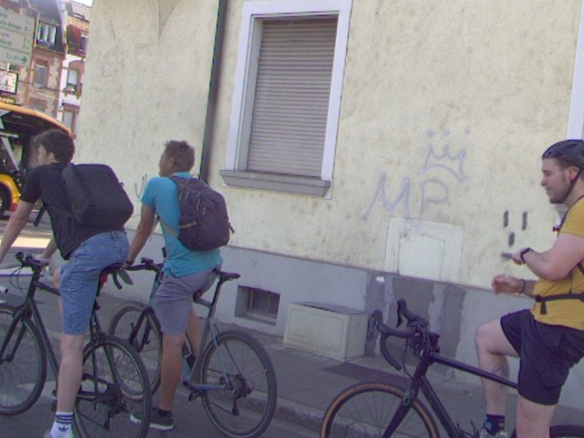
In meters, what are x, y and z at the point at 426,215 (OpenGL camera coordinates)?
(1.34, 0.03, -7.44)

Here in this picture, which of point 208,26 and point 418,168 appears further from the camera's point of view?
point 208,26

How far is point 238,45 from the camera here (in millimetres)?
9059

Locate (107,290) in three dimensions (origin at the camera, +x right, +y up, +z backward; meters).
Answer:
(-1.04, -0.39, -4.51)

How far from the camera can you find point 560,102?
21.8ft

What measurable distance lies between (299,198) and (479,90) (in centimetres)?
230

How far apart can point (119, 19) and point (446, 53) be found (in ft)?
15.7

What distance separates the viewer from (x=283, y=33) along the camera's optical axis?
8.86m

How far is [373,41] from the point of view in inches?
312

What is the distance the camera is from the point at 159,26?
386 inches

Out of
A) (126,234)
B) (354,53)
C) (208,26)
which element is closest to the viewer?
(126,234)

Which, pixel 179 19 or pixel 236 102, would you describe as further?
pixel 179 19

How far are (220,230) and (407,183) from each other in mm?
3012

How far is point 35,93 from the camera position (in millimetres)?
67298

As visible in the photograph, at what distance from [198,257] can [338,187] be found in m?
3.18

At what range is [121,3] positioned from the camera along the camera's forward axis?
33.2ft

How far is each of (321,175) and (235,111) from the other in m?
1.36

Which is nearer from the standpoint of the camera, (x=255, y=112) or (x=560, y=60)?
(x=560, y=60)

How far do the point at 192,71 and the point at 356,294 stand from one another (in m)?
3.50

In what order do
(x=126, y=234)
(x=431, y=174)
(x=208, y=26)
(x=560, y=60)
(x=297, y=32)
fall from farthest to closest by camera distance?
(x=208, y=26) > (x=297, y=32) > (x=431, y=174) > (x=560, y=60) > (x=126, y=234)

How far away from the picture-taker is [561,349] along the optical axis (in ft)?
10.9

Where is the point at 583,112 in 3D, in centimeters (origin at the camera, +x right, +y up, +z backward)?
(258, 91, -653)

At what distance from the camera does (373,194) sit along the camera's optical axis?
7.83 metres
